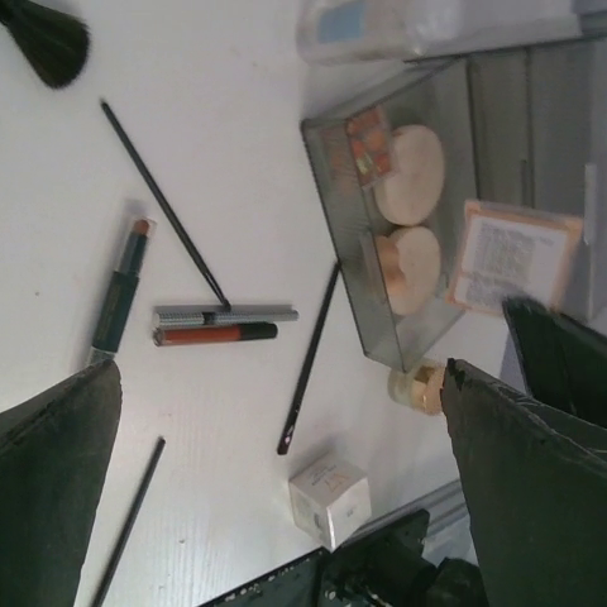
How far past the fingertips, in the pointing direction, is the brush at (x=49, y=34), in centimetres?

19.7 cm.

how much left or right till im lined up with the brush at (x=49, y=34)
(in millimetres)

Left: 117 mm.

